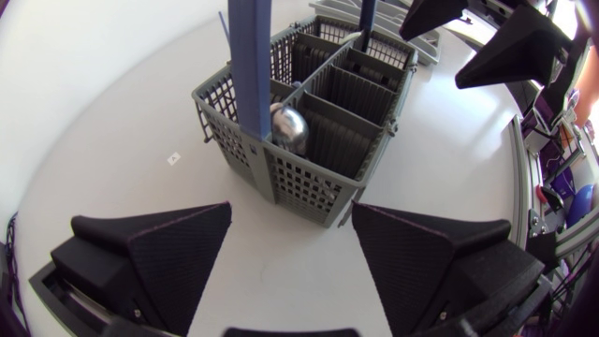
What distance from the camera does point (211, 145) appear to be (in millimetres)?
274

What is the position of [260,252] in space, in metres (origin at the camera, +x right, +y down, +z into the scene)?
(-0.031, 0.102, 0.199)

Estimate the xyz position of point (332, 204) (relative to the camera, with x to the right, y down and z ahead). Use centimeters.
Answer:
(3.0, 3.7, 14.8)

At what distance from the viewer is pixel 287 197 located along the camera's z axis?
191 mm

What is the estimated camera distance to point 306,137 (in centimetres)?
15.0

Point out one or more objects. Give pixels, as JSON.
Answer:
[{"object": "grey basket", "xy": [309, 173]}]

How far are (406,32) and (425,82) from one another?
0.309 metres

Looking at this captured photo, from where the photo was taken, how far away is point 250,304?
168 millimetres

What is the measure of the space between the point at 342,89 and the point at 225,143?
0.124 m

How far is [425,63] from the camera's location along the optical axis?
0.394 meters

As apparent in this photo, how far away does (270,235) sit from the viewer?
210mm

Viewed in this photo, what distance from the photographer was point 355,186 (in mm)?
113

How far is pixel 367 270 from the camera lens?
18.6cm

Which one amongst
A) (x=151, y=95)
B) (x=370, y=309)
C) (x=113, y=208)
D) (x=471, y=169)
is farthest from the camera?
(x=151, y=95)

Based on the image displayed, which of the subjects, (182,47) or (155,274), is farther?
(182,47)

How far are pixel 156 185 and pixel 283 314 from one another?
21.7 cm

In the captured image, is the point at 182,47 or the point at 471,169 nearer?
the point at 471,169

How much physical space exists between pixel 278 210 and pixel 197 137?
0.157 metres
